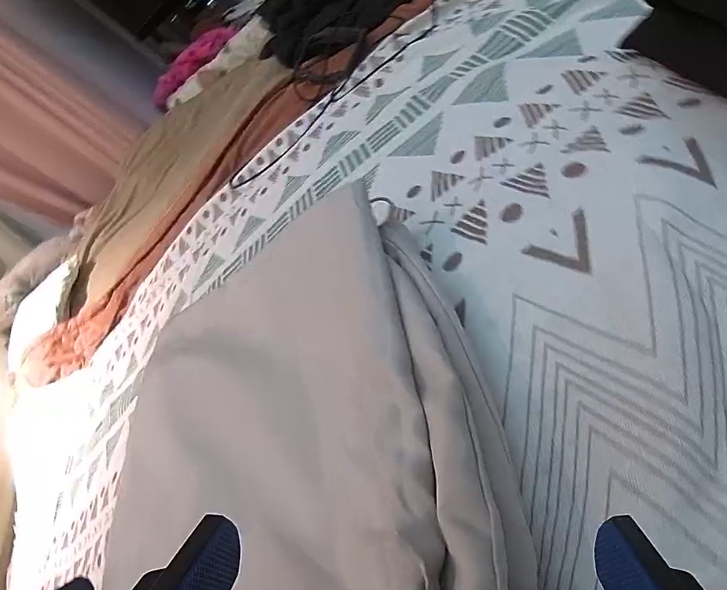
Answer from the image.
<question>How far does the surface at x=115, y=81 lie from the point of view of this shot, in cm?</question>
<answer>~167.1 cm</answer>
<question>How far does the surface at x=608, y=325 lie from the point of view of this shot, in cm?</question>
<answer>~19.9 cm</answer>
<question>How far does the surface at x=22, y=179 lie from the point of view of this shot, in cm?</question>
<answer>~159.8 cm</answer>
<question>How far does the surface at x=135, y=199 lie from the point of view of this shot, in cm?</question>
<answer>~143.6 cm</answer>
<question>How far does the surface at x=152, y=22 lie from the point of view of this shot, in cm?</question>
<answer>~170.7 cm</answer>
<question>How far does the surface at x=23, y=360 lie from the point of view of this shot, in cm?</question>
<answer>~116.4 cm</answer>
